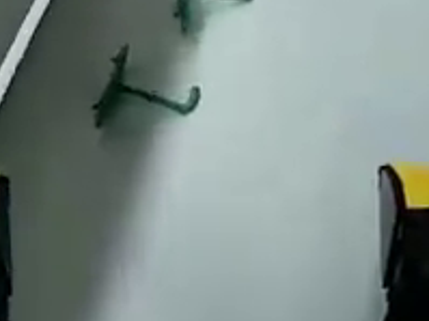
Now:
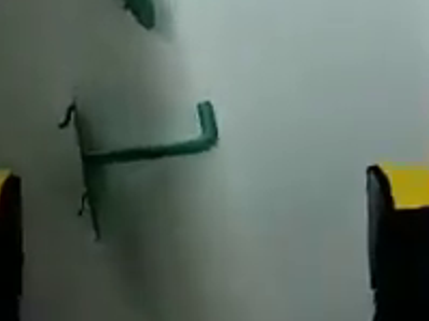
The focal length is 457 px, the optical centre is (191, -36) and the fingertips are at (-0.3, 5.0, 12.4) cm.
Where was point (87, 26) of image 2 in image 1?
[151, 18]
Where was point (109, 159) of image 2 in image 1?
[126, 90]
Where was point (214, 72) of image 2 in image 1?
[211, 73]
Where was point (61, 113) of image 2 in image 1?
[116, 51]
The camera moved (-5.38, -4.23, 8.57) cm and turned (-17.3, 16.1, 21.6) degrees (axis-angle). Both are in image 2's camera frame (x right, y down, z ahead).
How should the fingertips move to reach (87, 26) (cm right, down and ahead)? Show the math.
Same point in image 1: (151, 18)
Lens distortion: small
Without the rotation = (151, 18) rotated by (17.3, -16.1, -21.6) degrees = (14, -82)
Disparity in y = -82 - 26 = -108 px
Pixels from centre = -82 - (-36) = -46 px
Depth = (focal length * move down - pixels from centre * move ahead) / disparity = (457 * (-4.23) - (-46) * 8.57) / (-108) = (-1933.11 - (-394.22)) / (-108) = -1538.89 / (-108) = 14.2 cm
Right of the camera = (x - centre x) * depth / focal length = (87 - 191) * 14.2 / 457 = -3.2 cm
Down from the camera = (y - centre y) * depth / focal length = (26 - (-36)) * 14.2 / 457 = 1.9 cm
Offset = (right, down, depth) - fingertips = (-3.2, 1.9, 14.2) - (-0.3, 5.0, 12.4) = (-2.9, -3.1, 1.8) cm
Between the fingers? no
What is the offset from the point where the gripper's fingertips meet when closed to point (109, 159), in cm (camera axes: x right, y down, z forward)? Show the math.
Same point in image 1: (126, 90)
Lens distortion: significant, but it mostly cancels in the depth
Without the rotation = (126, 90) rotated by (17.3, -16.1, -21.6) degrees = (22, -5)
Disparity in y = -5 - 159 = -164 px
Pixels from centre = -5 - (-36) = 31 px
Depth = (focal length * move down - pixels from centre * move ahead) / disparity = (457 * (-4.23) - 31 * 8.57) / (-164) = (-1933.11 - 265.67) / (-164) = -2198.78 / (-164) = 13.4 cm
Right of the camera ≈ -2.6 cm
Down from the camera ≈ 6.2 cm
Offset = (right, down, depth) - fingertips = (-2.6, 6.2, 13.4) - (-0.3, 5.0, 12.4) = (-2.3, 1.2, 1.0) cm
Between the fingers? maybe
